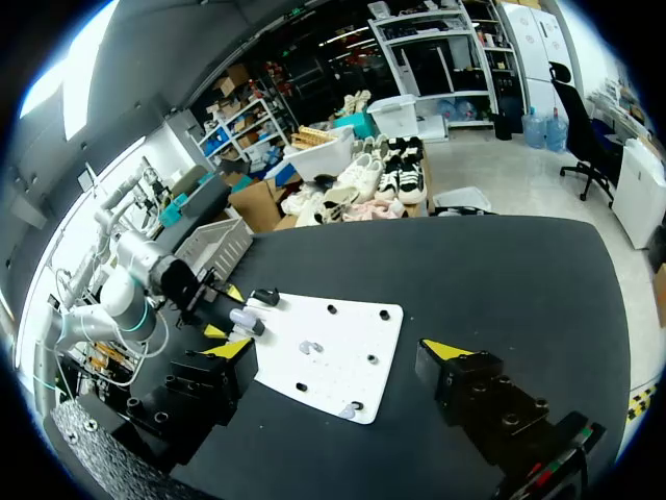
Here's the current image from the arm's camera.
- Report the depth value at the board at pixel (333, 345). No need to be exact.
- 28 cm
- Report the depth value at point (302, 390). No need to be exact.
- 24 cm
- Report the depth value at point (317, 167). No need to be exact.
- 122 cm
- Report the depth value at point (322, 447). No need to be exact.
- 19 cm
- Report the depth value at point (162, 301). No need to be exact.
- 32 cm
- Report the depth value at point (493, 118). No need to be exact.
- 173 cm
